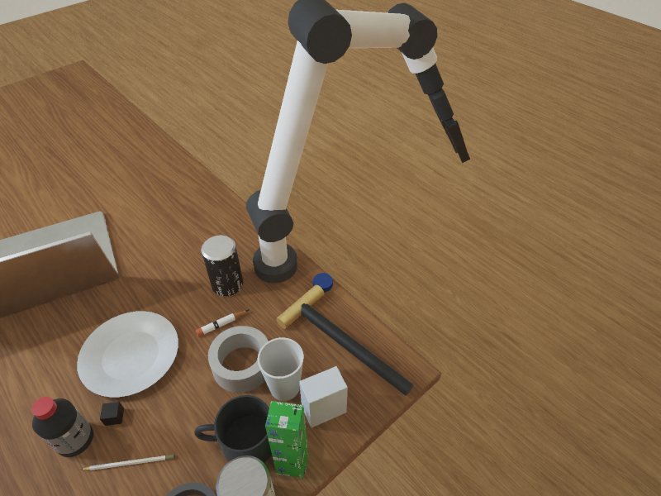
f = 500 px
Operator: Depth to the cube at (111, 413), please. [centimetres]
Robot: 82.9 cm.
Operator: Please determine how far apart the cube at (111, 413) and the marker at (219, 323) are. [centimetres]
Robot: 24.0 cm.
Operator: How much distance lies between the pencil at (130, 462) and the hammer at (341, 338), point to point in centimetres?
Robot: 40.7 cm.
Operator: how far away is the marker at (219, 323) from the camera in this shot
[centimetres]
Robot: 96.6 cm.
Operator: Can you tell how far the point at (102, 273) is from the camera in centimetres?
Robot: 100.6 cm.
